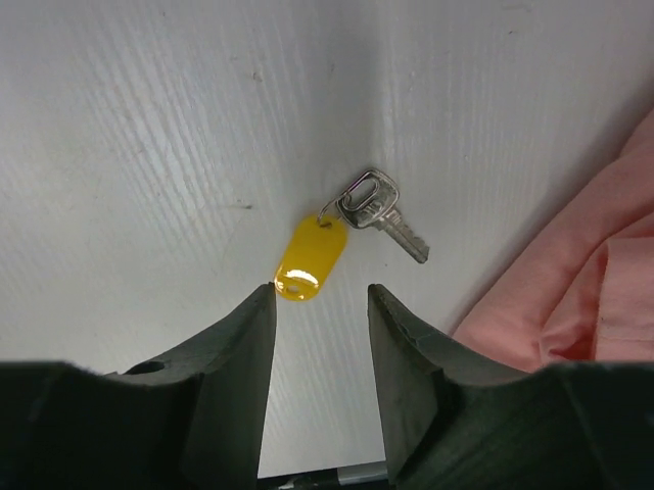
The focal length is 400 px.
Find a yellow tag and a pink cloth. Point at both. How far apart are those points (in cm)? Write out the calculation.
Yellow tag: pixel (317, 245), depth ≈ 16.9 cm
Pink cloth: pixel (575, 296), depth ≈ 15.4 cm
Offset in the image plane ≈ 10.3 cm
Depth offset = 16.9 − 15.4 = 1.5 cm
Straight-line distance = √(offset in the image plane² + depth offset²) = √(10.3² + 1.5²) = 10.4 cm
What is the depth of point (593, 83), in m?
0.14
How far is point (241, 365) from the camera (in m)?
0.08
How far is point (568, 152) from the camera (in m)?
0.16
